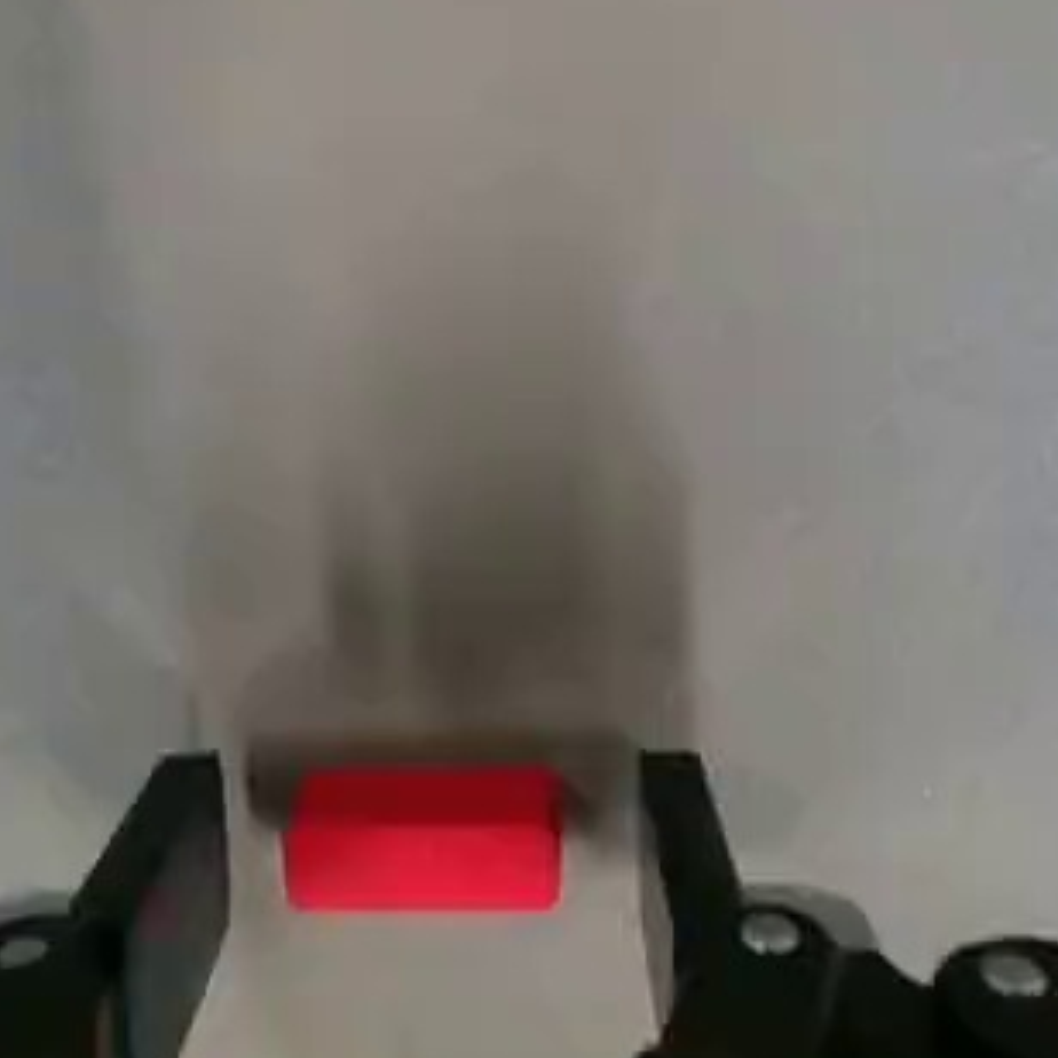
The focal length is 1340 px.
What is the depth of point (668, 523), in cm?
15.2
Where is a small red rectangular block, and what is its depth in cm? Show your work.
Location: (383, 836)
Opposite edges: (286, 839), (558, 839)
Span in the image = 558 - 286 = 272 px
Actual span: about 3.1 cm
Distance from the camera = focal length * actual span / span in the image = 1340 * 3.1 / 272 = 15.3 cm
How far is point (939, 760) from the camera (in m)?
0.156
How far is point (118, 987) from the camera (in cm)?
11.1
